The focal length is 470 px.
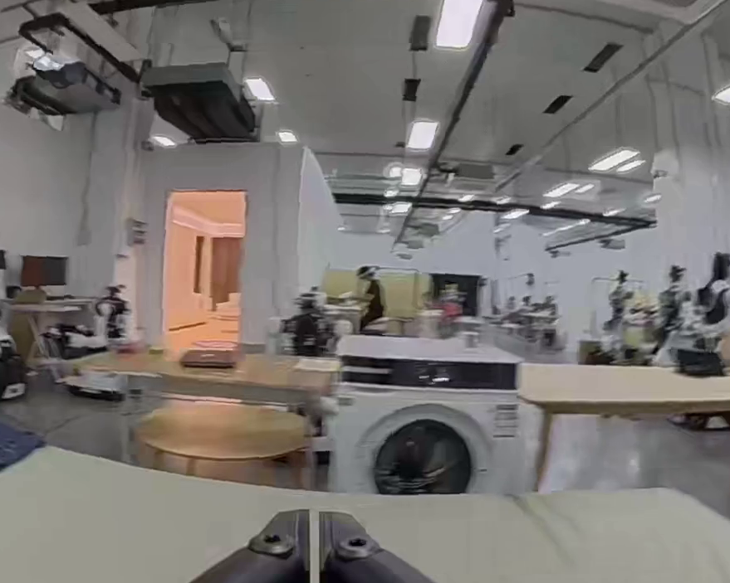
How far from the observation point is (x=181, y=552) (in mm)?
667

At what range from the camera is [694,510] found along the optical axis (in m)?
0.847

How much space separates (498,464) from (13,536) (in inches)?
50.43

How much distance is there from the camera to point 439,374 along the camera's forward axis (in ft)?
4.596

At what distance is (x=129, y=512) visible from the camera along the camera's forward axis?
0.762 m

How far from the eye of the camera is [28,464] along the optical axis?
2.819ft

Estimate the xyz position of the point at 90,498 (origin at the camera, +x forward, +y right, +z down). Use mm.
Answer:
(780, -546, 420)

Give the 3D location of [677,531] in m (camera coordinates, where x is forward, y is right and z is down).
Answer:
(0.773, 0.670, 0.486)

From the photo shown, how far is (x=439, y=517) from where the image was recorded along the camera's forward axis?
2.905ft

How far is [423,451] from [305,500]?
1.718 ft

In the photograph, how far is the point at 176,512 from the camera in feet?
2.630

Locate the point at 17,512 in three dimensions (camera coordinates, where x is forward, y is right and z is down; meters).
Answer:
(0.656, -0.644, 0.416)

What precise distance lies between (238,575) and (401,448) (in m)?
1.365

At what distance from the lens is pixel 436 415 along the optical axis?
1354 millimetres

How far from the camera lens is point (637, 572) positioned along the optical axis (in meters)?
0.646
